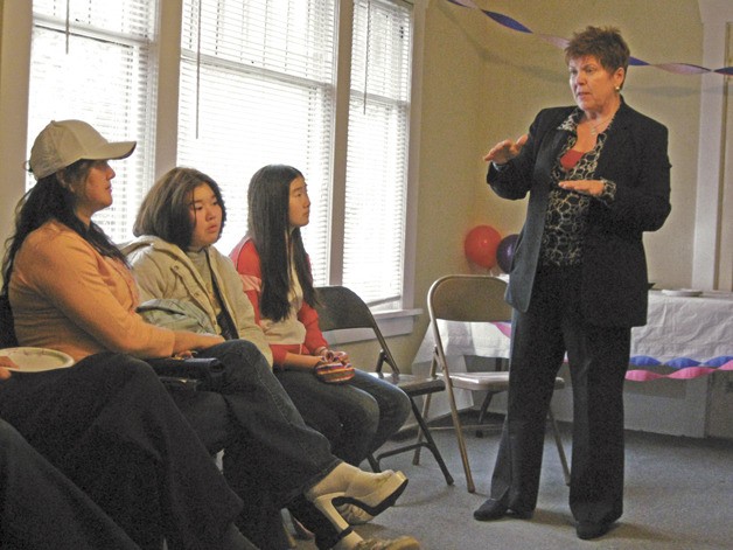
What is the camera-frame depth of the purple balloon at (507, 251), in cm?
565.4
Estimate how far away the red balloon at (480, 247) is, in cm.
579.7
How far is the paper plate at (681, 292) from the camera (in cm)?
500.4
